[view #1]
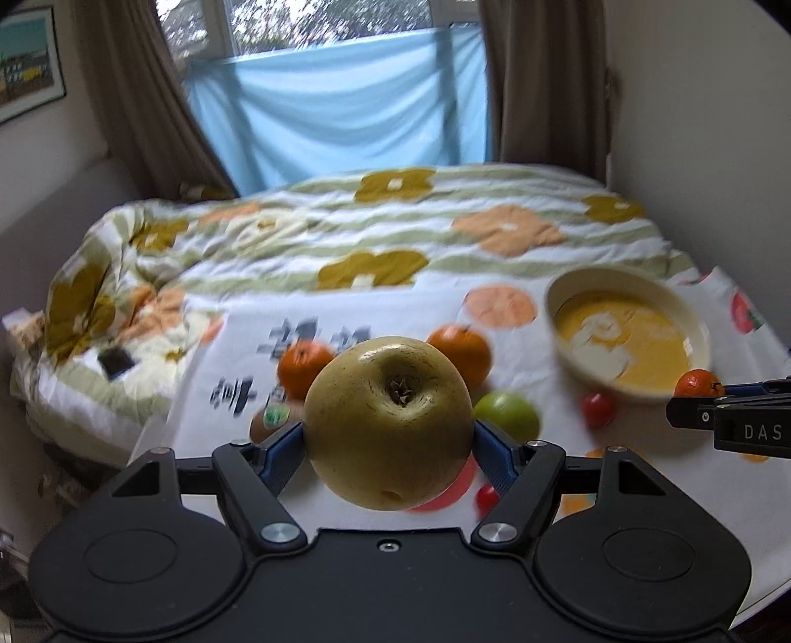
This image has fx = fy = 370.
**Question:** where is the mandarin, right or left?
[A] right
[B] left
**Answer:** A

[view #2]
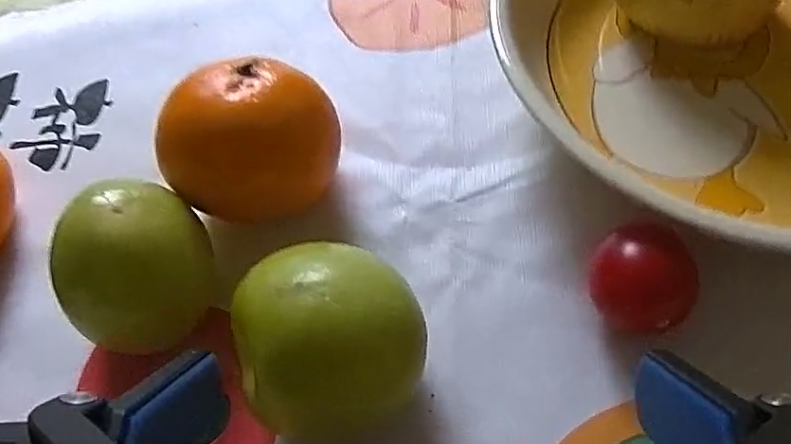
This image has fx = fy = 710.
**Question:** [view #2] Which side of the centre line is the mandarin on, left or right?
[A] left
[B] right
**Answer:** A

